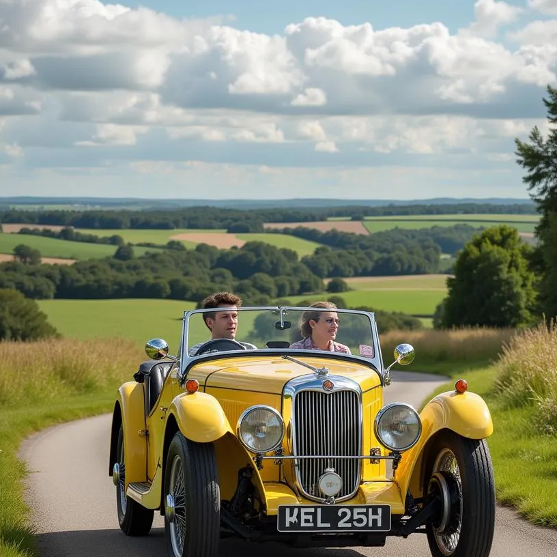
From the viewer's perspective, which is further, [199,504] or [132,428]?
[132,428]

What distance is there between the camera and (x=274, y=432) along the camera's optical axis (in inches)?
301

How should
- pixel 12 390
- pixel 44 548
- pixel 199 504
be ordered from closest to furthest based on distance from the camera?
pixel 199 504 < pixel 44 548 < pixel 12 390

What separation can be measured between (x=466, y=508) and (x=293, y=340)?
8.60 feet

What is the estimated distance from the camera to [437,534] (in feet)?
26.1

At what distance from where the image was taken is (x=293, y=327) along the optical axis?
9.64 metres

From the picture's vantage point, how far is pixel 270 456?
7689 millimetres

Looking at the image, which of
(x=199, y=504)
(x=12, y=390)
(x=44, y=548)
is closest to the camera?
(x=199, y=504)

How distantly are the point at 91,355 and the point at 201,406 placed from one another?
76.3ft

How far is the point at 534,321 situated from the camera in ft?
205

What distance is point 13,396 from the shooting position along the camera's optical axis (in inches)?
1012

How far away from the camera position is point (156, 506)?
843 cm

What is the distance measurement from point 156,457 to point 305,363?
1525 millimetres

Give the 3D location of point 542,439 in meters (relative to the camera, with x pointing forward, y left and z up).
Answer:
(14.25, -3.40, -2.08)

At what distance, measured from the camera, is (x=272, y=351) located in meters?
9.02

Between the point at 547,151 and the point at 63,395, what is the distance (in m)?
35.4

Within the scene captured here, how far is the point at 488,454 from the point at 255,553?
84.8 inches

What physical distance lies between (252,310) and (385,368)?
1381mm

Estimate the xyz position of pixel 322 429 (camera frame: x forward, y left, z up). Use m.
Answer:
(7.83, -0.31, -1.07)

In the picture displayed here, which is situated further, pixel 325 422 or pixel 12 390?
pixel 12 390

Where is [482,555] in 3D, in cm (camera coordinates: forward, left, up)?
(754, -139, -189)

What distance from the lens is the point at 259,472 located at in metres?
7.67

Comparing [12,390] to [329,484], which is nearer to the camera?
[329,484]
